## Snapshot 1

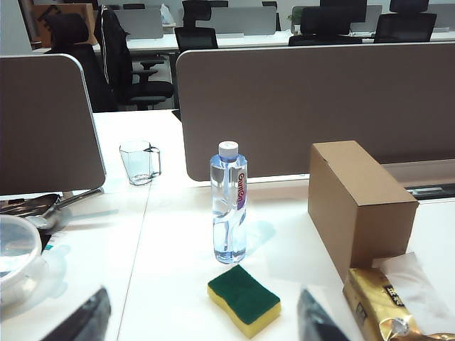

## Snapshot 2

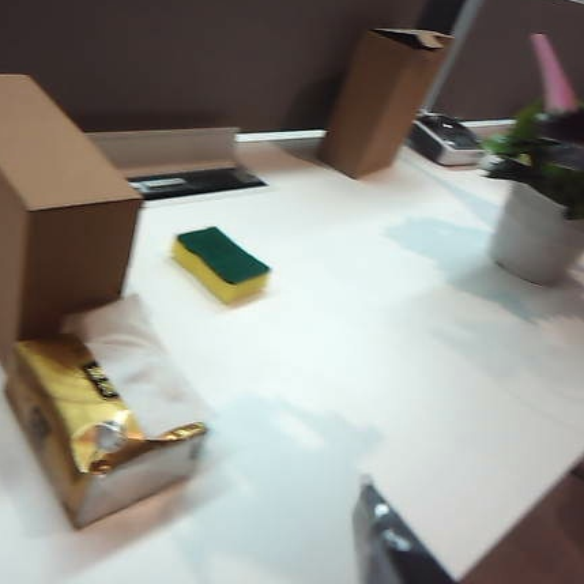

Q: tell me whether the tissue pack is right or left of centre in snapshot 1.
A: right
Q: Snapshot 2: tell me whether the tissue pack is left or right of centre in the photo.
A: left
